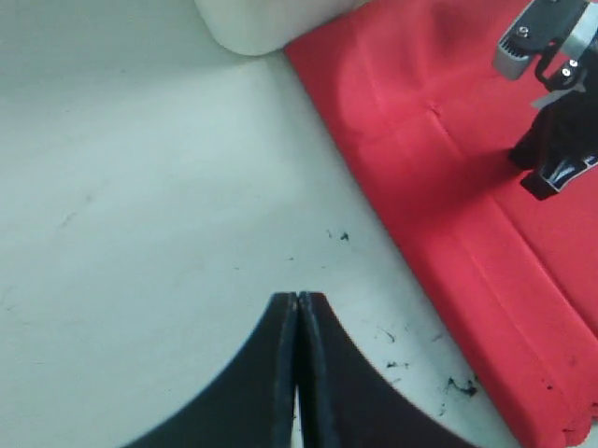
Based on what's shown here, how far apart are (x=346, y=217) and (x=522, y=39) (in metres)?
0.19

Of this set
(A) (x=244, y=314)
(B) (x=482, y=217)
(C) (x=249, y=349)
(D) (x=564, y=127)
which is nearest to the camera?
(C) (x=249, y=349)

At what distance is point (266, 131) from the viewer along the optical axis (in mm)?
430

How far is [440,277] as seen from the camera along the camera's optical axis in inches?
15.45

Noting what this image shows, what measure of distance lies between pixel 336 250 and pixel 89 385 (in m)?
0.22

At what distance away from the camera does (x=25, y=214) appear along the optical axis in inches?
15.49

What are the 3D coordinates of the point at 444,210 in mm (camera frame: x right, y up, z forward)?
(132, -6, 412)

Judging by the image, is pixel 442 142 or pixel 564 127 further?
pixel 442 142

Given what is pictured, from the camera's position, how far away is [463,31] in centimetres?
47.2

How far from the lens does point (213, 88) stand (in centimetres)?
44.2

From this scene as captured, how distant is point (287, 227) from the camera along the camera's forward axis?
400 mm

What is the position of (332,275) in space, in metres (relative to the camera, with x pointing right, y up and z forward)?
(0.030, -0.061, 0.389)

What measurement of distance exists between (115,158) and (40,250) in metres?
0.10

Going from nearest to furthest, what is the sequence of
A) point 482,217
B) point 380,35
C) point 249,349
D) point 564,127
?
1. point 249,349
2. point 564,127
3. point 482,217
4. point 380,35

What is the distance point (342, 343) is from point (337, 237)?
1.020 feet

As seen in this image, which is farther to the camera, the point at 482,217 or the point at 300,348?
the point at 482,217

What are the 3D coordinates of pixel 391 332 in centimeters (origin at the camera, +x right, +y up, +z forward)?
(7.7, -10.6, 37.6)

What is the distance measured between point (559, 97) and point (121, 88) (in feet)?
1.21

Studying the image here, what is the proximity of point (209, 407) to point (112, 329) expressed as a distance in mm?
335

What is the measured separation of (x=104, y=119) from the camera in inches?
16.76

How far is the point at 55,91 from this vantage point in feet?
1.42

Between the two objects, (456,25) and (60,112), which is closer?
(60,112)

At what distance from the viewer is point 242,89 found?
0.44 meters
